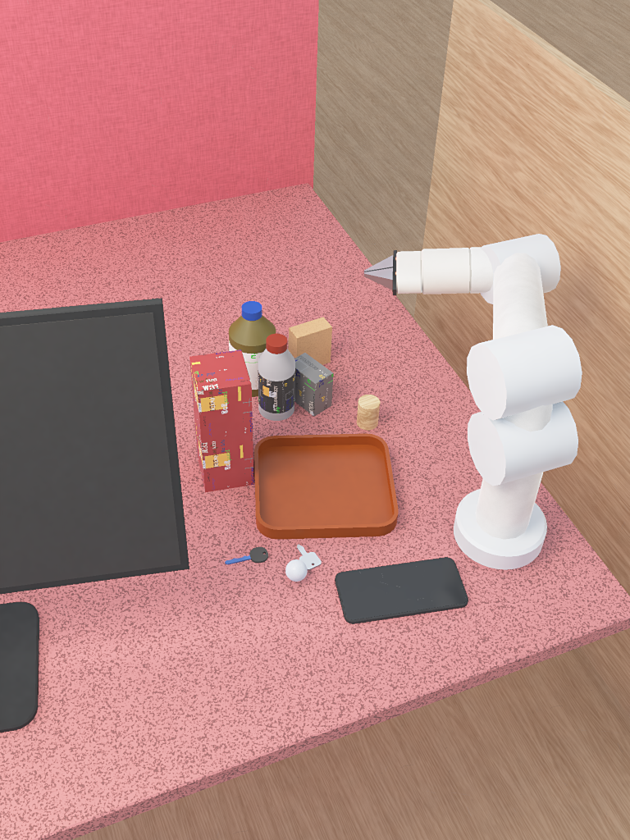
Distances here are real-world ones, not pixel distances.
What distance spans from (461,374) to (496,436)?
106.5 centimetres

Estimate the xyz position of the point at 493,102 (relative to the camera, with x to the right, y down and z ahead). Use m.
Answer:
(0.325, -0.578, 1.777)

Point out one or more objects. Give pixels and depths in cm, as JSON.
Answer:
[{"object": "box", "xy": [223, 419], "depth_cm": 125.0}, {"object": "tray", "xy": [324, 486], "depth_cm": 134.8}]

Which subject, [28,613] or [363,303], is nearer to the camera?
[28,613]

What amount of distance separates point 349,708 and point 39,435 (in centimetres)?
48.1

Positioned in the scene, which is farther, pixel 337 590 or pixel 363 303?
pixel 363 303

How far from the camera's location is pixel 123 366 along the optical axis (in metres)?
0.853

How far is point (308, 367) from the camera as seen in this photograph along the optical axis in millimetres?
1430

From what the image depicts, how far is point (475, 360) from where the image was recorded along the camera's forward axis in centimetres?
112.8

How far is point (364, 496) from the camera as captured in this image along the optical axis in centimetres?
133.7

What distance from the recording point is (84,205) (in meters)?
1.773

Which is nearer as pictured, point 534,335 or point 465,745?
point 534,335

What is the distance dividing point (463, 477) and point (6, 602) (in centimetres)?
63.1

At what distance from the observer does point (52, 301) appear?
163.5cm

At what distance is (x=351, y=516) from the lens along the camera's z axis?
4.302ft

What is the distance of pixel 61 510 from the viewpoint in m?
0.965

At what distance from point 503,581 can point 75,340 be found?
669mm

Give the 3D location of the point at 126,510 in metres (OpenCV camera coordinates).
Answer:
(-0.190, 0.091, 0.982)
